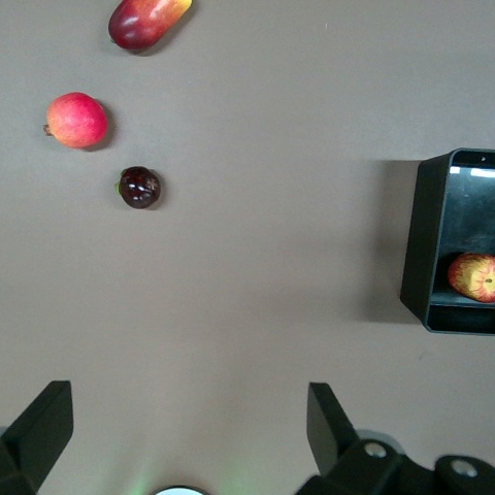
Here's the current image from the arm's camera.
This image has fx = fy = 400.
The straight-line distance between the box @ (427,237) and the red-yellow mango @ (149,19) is 47.2 centimetres.
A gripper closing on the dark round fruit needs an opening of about 5.9 centimetres.
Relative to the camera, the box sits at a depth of 53.9 centimetres.
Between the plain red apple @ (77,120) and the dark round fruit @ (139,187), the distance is 12.1 centimetres.
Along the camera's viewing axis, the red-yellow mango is 52.1 centimetres out.
